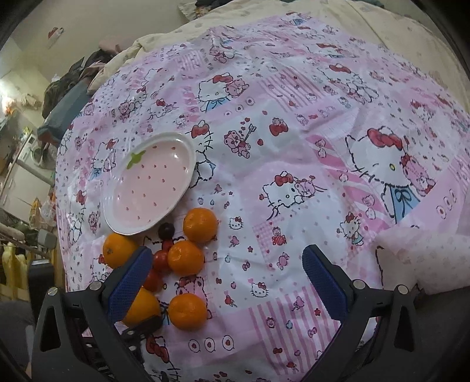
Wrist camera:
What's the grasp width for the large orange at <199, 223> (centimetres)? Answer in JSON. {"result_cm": 4.2}
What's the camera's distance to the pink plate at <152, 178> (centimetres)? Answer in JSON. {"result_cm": 30.5}
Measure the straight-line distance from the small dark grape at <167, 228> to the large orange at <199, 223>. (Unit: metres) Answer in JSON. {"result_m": 0.061}
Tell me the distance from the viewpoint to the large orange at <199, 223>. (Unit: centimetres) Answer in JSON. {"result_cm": 20.4}
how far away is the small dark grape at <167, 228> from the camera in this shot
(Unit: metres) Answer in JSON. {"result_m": 0.236}
